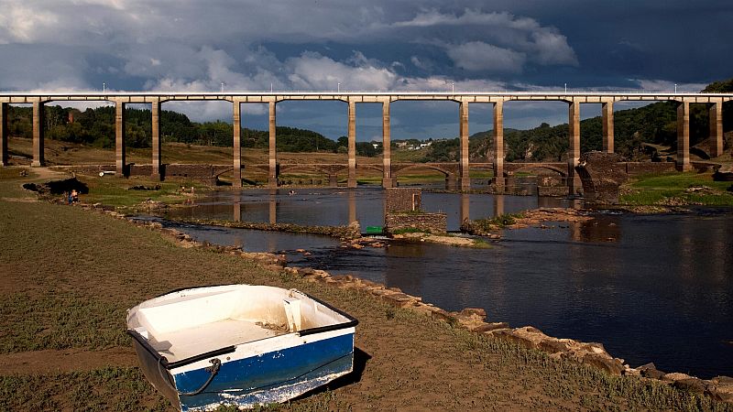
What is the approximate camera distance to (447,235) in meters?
32.5

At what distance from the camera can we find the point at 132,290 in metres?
15.2

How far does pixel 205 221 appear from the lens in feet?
146

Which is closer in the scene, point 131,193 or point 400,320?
point 400,320

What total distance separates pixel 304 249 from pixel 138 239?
748 centimetres

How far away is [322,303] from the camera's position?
32.3 ft

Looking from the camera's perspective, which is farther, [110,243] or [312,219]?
[312,219]

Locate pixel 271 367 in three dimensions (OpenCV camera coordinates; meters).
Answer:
(-1.19, 2.02, 7.93)

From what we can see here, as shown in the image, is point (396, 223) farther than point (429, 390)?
Yes

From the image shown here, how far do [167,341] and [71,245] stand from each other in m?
14.7

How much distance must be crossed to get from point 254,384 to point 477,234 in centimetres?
2884

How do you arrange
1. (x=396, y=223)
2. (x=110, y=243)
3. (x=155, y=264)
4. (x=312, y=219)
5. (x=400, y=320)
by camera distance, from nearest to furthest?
(x=400, y=320), (x=155, y=264), (x=110, y=243), (x=396, y=223), (x=312, y=219)

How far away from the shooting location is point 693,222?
42875 mm

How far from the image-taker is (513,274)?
73.4 feet

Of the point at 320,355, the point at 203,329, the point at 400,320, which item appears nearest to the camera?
the point at 320,355

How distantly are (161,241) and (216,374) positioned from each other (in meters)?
20.0

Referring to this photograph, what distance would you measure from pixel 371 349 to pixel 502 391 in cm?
279

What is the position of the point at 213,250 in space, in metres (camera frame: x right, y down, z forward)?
(-5.94, 1.73, 24.66)

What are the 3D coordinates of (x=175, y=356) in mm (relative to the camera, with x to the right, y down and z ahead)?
(-2585, 2040, 8570)

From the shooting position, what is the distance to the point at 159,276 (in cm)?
1769

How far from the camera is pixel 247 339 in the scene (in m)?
9.59

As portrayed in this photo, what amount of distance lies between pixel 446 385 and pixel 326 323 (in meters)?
1.99

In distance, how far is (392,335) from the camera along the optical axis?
12.2 meters
